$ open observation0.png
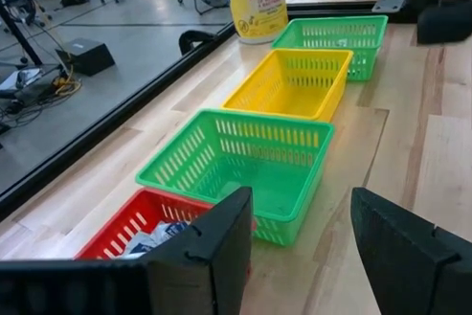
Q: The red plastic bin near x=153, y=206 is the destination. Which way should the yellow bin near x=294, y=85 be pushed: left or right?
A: Left.
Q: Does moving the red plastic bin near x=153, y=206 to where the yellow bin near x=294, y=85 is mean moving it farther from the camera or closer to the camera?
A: Farther.
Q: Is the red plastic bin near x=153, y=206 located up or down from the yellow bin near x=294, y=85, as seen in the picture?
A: Down.
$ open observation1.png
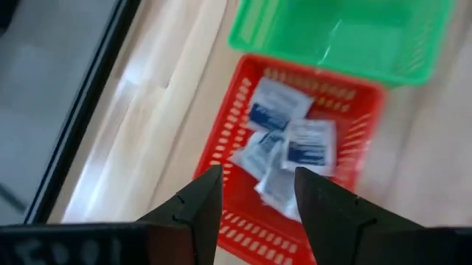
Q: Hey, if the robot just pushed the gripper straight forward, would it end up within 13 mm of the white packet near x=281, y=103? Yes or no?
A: No.
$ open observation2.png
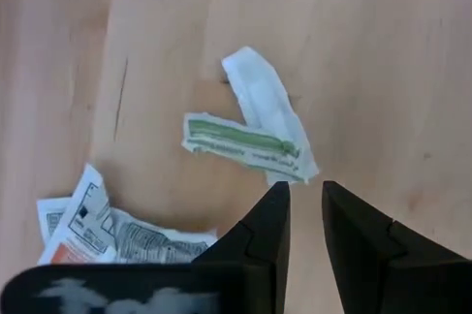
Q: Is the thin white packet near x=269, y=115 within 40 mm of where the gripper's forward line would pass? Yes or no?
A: Yes.
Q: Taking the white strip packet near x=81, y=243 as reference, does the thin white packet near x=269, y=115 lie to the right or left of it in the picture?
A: Right.
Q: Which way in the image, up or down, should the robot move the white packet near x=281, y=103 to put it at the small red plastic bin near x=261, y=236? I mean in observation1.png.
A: Down.
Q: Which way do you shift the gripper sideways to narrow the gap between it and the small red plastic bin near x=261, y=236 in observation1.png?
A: Right.
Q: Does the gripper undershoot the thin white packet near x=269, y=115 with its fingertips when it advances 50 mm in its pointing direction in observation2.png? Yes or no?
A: No.
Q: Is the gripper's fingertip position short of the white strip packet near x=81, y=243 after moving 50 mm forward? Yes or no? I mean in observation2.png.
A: No.
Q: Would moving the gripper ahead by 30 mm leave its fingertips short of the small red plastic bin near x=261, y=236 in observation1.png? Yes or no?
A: Yes.
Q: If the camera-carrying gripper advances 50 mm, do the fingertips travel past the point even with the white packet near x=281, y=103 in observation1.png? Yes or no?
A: No.
